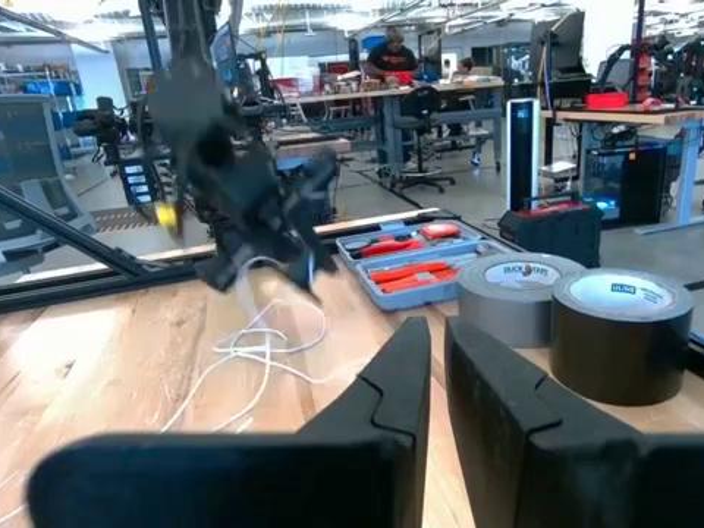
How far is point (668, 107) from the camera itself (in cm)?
291.6

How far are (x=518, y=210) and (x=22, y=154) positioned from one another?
8.135ft

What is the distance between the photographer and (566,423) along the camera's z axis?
0.058 metres

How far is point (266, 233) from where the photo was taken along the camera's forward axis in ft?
1.516

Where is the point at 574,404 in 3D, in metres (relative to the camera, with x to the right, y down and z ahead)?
(0.031, 0.019, 0.063)

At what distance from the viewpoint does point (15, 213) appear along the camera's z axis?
0.672m

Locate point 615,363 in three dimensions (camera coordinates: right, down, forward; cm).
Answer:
(19.9, 7.5, 33.7)

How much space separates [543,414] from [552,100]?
4582mm

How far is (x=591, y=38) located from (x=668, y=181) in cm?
161.1

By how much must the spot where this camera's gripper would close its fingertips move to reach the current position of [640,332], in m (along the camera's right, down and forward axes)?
(0.190, 0.032, 0.216)

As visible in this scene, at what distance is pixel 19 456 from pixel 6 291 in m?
0.443

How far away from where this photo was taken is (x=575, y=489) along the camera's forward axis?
0.046 m

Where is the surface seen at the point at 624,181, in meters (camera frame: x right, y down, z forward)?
(1.927, -0.588, 3.155)

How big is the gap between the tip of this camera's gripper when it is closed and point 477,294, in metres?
0.363

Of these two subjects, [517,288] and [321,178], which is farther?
[321,178]

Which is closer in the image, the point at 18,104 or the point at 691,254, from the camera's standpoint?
the point at 18,104

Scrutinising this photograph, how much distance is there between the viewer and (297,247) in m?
0.466

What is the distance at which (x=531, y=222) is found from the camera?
89.11 inches

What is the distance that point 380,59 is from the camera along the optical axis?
192.27 inches

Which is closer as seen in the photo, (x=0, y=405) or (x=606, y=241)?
(x=0, y=405)

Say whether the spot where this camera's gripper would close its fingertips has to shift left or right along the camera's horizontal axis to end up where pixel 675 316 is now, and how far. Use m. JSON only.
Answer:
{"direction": "right", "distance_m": 0.218}

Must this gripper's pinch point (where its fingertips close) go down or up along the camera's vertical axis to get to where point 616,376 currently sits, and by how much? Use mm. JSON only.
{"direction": "down", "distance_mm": 68}

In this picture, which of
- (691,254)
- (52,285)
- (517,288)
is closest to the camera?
(517,288)

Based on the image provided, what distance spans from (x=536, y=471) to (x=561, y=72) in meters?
4.802

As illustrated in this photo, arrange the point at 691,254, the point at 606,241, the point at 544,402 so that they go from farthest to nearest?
1. the point at 606,241
2. the point at 691,254
3. the point at 544,402

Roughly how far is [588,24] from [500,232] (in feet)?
9.370

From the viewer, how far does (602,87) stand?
3692 mm
